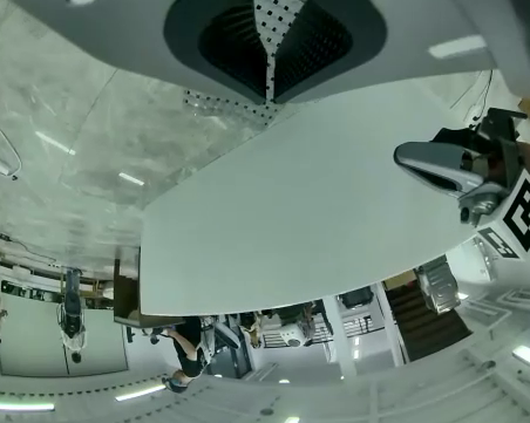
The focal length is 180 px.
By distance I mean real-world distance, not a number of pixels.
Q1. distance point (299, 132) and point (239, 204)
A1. Straight line: 11.9 in.

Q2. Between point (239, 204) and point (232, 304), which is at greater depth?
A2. Point (239, 204) is deeper.

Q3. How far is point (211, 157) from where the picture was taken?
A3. Roughly 26.4 in from the viewpoint.

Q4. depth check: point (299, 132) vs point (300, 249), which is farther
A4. My answer is point (299, 132).

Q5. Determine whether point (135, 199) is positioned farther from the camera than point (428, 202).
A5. yes

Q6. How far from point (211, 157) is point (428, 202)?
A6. Best guess: 28.0 in.

